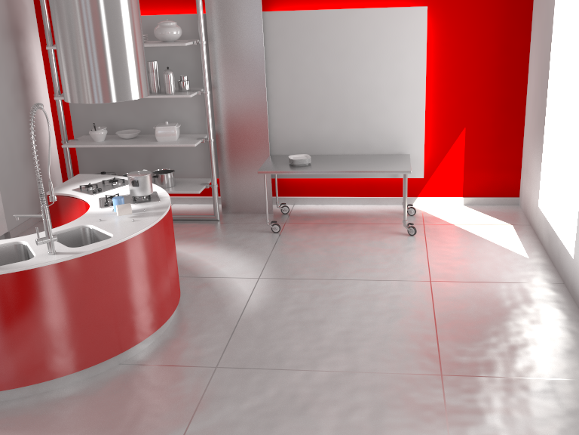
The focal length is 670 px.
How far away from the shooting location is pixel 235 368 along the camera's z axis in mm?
4506

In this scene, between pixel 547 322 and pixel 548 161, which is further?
pixel 548 161

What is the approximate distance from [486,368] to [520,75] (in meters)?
3.96

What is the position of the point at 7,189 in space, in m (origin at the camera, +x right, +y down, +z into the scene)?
(-2.99, -0.29, 7.19)

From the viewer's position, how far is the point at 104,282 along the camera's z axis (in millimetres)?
4378

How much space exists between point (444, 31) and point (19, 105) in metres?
4.67

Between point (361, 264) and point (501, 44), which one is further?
point (501, 44)

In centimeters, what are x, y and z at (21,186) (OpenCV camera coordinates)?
(-294, -34, 746)

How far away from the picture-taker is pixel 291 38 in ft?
23.3

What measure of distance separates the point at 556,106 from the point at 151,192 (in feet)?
12.5

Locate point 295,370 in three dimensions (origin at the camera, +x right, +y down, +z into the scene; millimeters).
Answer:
(38, 1017, 4440)

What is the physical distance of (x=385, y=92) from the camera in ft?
23.4

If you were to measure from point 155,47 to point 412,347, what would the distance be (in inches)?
177

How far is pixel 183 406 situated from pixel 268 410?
531 mm

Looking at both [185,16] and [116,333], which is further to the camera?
[185,16]

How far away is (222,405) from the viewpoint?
13.4ft

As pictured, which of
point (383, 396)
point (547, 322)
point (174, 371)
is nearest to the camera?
point (383, 396)

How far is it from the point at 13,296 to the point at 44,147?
4.26 m

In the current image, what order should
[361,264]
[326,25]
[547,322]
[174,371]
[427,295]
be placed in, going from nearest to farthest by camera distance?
1. [174,371]
2. [547,322]
3. [427,295]
4. [361,264]
5. [326,25]

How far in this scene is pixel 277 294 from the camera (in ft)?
18.3

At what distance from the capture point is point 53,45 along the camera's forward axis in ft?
23.6

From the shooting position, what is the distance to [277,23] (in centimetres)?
707

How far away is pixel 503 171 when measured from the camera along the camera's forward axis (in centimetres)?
750
